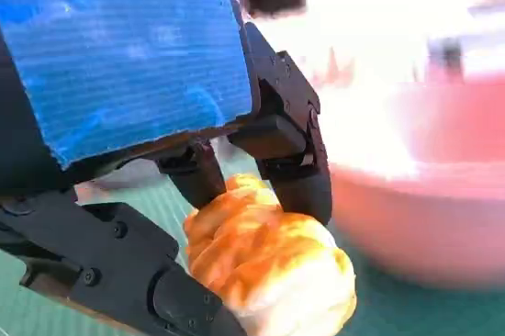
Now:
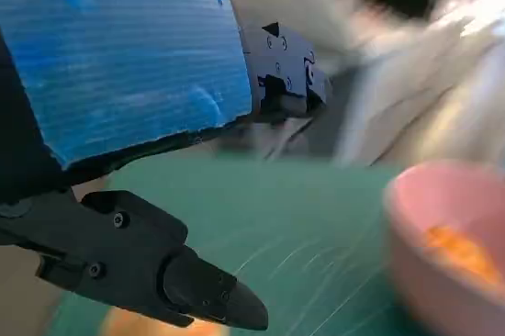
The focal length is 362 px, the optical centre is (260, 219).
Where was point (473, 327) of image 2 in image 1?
[460, 235]
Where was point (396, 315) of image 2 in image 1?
[375, 273]
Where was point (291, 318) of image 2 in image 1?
hidden
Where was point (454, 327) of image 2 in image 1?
[440, 247]
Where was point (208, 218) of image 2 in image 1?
hidden
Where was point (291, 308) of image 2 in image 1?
hidden
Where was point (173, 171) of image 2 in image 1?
hidden
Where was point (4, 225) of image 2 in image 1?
on the gripper
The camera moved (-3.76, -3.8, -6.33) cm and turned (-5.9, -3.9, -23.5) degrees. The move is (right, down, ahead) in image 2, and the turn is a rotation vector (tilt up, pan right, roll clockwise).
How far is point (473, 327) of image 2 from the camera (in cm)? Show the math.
Same point in image 1: (460, 235)
Lens distortion: small
Corrected for the turn = (460, 235) rotated by (5.9, 3.9, 23.5) degrees = (474, 284)
Disparity in y = 284 − 327 = -43 px
Pixels from centre = 284 − 219 = 65 px
Depth = (focal length × move down − pixels from centre × move ahead) / disparity = (362 × (-3.8) − 65 × (-6.33)) / (-43) = (-1375.6 − (-411.45)) / (-43) = -964.15 / (-43) = 22.4 cm
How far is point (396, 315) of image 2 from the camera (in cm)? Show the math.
Same point in image 1: (375, 273)
Lens distortion: small
Corrected for the turn = (375, 273) rotated by (5.9, 3.9, 23.5) degrees = (376, 284)
Disparity in y = 284 − 315 = -31 px
Pixels from centre = 284 − 219 = 65 px
Depth = (focal length × move down − pixels from centre × move ahead) / disparity = (362 × (-3.8) − 65 × (-6.33)) / (-31) = (-1375.6 − (-411.45)) / (-31) = -964.15 / (-31) = 31.1 cm
